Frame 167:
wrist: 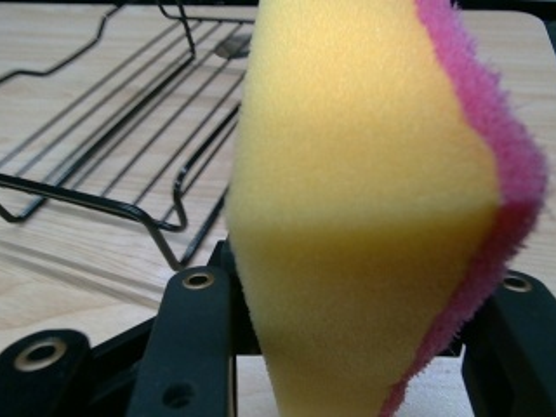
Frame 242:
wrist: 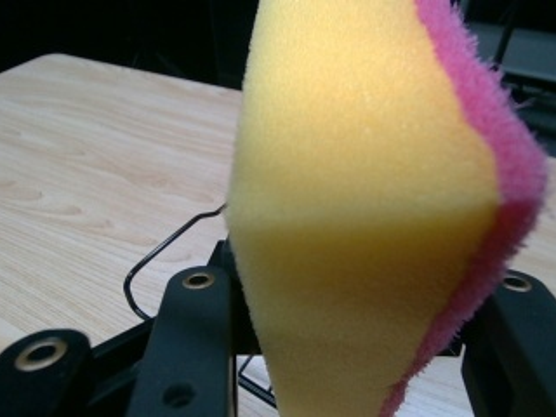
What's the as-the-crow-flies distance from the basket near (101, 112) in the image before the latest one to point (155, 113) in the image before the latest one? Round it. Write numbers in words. Four centimetres
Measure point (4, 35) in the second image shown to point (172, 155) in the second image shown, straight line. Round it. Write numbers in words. Eighty-nine centimetres
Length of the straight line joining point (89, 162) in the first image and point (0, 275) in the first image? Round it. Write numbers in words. Eight centimetres
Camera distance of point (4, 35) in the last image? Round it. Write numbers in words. Ninety-six centimetres
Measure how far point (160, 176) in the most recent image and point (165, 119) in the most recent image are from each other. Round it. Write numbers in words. Eleven centimetres
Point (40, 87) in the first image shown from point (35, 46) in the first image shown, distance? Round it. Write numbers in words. Ten centimetres
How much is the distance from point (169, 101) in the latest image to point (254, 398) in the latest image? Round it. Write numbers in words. Thirty-seven centimetres
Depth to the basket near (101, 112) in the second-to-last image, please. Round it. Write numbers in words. Twenty-nine centimetres
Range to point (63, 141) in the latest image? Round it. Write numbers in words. Forty-two centimetres
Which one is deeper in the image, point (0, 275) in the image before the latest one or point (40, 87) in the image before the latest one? Point (40, 87) in the image before the latest one
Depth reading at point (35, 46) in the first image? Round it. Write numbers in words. Thirty-nine centimetres
